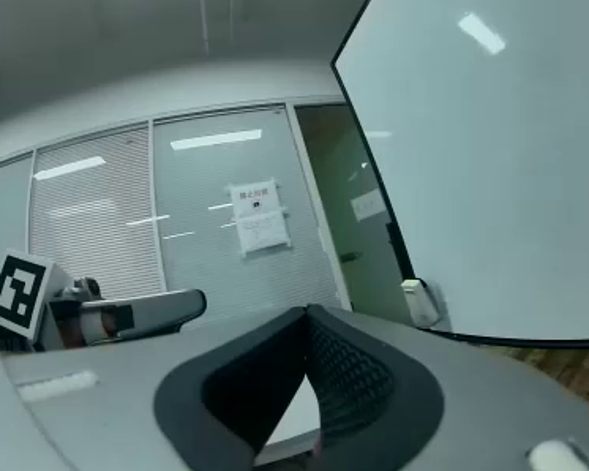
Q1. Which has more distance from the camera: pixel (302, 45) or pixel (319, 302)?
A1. pixel (302, 45)

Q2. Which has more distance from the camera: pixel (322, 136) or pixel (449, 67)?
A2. pixel (322, 136)

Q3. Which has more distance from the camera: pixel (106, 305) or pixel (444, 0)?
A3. pixel (444, 0)

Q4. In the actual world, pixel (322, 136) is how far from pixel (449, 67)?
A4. roughly 156.0 cm

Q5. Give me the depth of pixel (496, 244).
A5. roughly 36.2 cm

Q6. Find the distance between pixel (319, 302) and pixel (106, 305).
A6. roughly 152.4 cm

